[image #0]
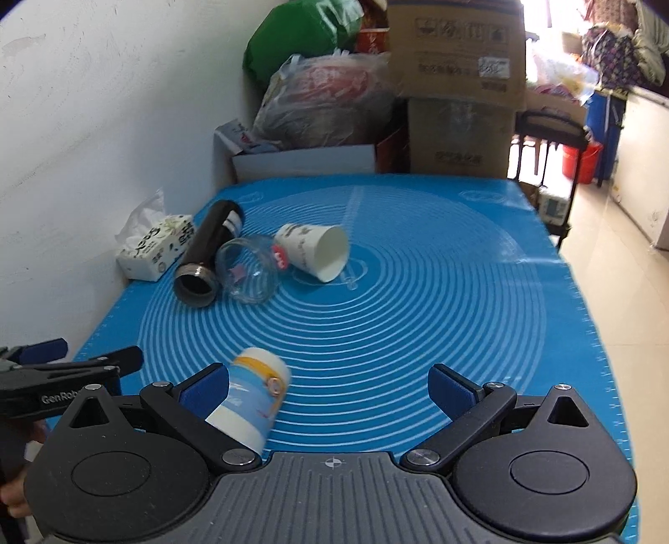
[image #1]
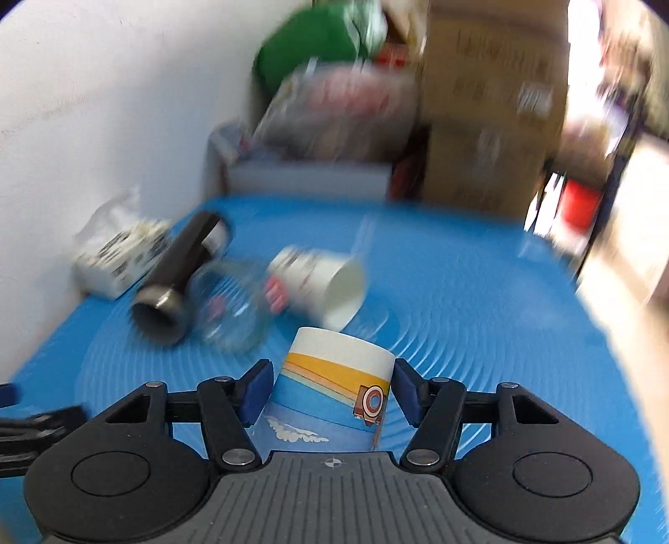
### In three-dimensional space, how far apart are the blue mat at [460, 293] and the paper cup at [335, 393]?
Approximately 11.4 in.

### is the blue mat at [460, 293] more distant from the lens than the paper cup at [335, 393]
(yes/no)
Yes.

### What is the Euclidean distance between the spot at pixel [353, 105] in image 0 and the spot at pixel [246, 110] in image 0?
Approximately 13.9 in.

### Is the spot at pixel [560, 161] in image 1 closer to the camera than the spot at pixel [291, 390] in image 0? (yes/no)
No.

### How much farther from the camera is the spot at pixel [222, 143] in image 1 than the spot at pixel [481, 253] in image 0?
7.9 in.

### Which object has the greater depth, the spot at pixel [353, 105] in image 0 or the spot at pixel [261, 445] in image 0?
The spot at pixel [353, 105] in image 0.

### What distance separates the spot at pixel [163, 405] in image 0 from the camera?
Approximately 2.9 in.

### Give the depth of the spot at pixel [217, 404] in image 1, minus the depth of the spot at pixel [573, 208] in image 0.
-50.8 in.

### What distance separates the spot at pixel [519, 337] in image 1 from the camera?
Approximately 11.4 in.

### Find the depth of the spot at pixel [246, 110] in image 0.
Approximately 30.5 in.

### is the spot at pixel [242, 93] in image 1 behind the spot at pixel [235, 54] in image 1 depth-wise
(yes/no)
Yes.

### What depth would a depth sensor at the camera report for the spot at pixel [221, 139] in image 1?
Approximately 23.2 in.

